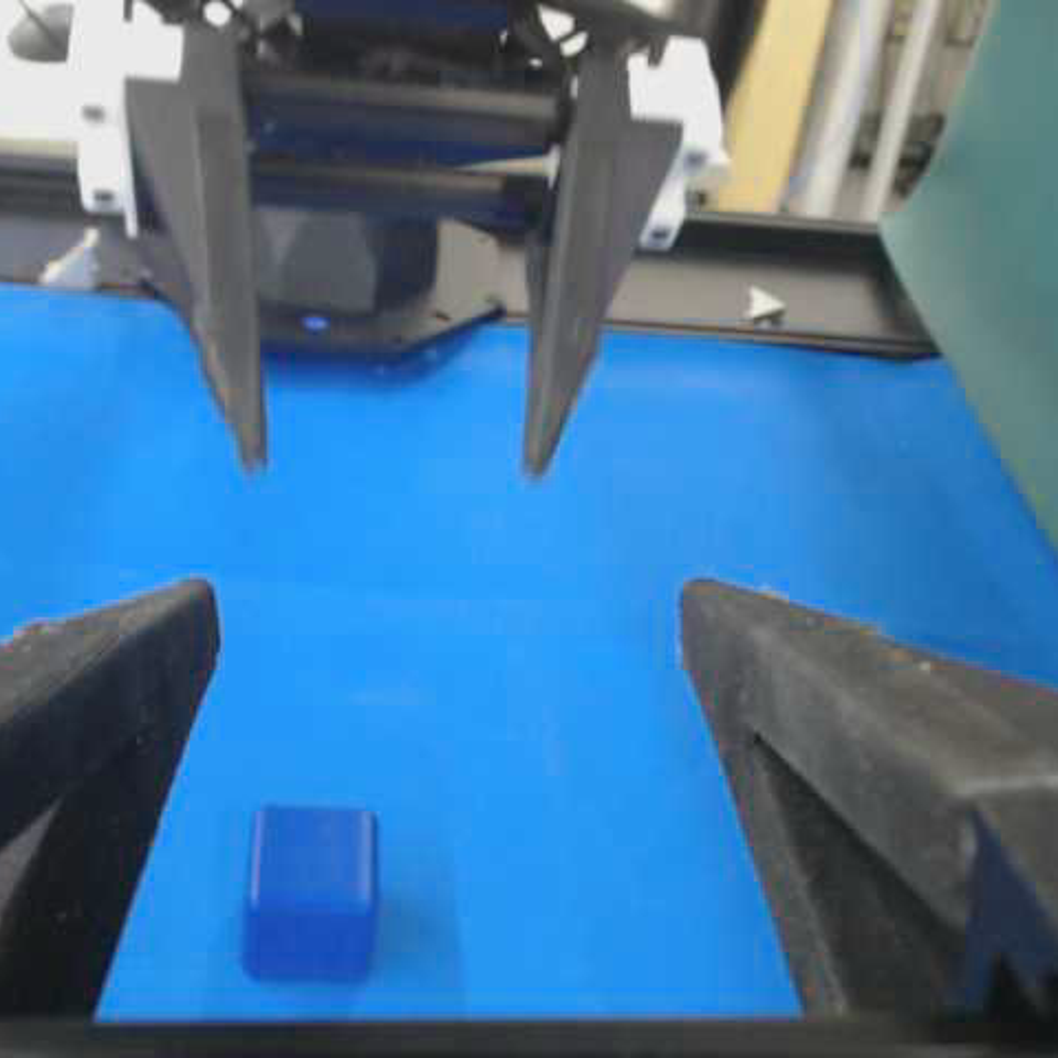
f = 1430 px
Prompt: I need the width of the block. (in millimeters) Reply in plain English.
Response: 38 mm or so.

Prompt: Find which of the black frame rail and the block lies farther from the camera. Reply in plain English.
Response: The black frame rail is the more distant one.

